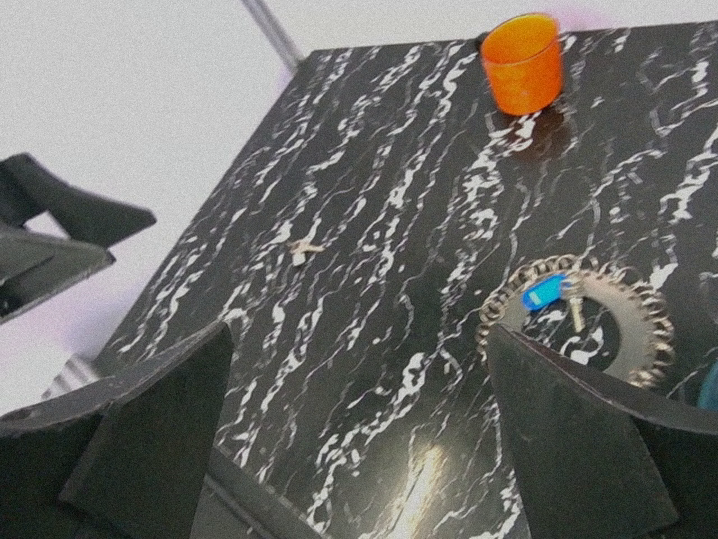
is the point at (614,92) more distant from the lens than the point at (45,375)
No
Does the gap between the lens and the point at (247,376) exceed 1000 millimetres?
No
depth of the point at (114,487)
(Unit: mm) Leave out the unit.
78
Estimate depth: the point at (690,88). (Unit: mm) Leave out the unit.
479
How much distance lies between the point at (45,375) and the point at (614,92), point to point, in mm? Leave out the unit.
958
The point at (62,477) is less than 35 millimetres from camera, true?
No
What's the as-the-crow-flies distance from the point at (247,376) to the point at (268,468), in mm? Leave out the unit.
122
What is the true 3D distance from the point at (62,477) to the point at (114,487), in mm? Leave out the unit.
16
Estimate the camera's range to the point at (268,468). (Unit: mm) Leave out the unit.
486
